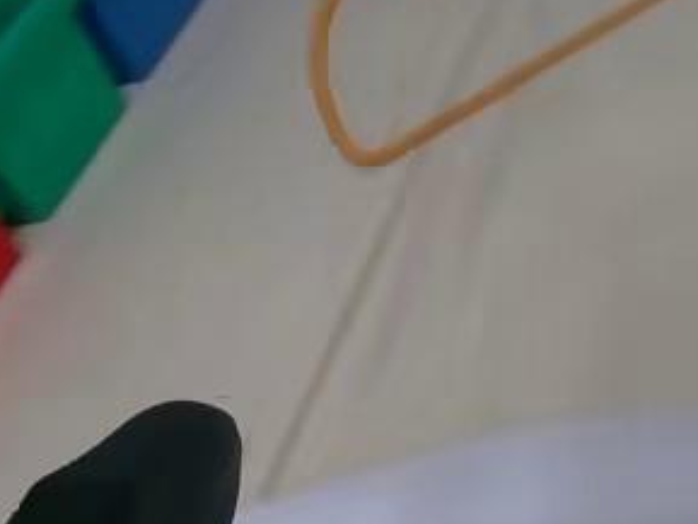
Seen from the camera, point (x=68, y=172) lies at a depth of 55.6 cm.
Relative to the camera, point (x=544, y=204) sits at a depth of 37.7 cm.
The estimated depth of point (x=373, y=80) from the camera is 50.4 cm.
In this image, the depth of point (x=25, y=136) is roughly 53.1 cm.
